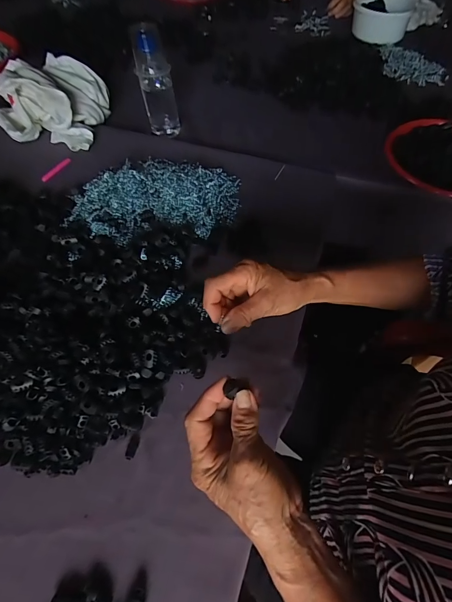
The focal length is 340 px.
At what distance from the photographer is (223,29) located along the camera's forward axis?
0.971 meters

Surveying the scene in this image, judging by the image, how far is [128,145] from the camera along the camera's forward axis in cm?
65.7

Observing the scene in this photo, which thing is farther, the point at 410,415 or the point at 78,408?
the point at 78,408

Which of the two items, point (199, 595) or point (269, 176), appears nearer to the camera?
point (199, 595)

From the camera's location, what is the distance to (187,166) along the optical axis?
1.949 feet

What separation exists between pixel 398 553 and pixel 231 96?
0.836 m

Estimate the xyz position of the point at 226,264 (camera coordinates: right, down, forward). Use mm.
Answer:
(2, -57, 501)

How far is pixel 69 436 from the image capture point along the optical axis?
14.88 inches

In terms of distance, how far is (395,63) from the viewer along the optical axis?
2.645 feet

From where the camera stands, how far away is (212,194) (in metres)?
0.565

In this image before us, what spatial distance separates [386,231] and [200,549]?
607 mm

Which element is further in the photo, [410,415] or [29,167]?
[29,167]

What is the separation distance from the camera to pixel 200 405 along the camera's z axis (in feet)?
0.920

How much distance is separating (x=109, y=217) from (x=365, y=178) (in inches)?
17.95

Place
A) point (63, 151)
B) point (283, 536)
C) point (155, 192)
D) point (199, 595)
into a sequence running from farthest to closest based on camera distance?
point (63, 151)
point (155, 192)
point (199, 595)
point (283, 536)

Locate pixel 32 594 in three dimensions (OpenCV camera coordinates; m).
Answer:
(-0.167, 0.256, 0.330)

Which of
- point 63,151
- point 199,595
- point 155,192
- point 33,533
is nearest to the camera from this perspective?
point 199,595

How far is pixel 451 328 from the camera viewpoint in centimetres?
39.4

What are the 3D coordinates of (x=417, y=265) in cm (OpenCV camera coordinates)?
(22.7, -4.3, 37.7)

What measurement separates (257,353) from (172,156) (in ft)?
1.384

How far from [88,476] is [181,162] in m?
0.510

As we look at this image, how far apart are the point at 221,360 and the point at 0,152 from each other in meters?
0.625

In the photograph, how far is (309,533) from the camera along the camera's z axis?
26.2 cm
